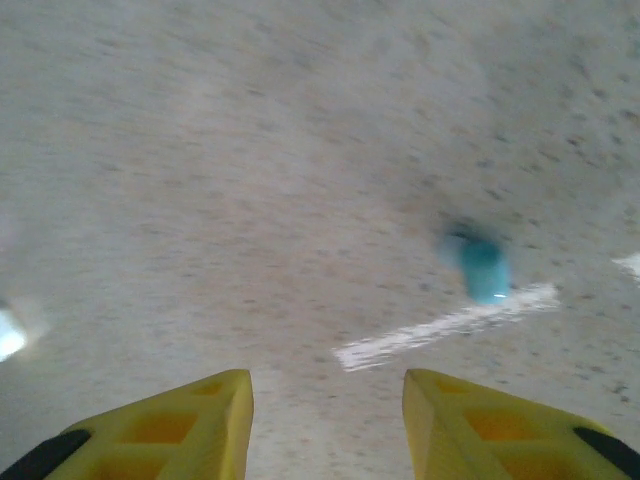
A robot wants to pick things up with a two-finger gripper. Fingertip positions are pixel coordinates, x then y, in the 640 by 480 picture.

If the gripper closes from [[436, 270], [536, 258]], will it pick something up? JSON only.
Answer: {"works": true}

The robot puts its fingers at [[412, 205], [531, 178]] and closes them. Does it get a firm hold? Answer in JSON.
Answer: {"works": false, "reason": "misses"}

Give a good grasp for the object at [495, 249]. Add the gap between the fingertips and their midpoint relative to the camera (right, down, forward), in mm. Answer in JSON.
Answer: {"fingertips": [[430, 273], [545, 260]], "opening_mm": 37, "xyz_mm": [56, 8, 133]}

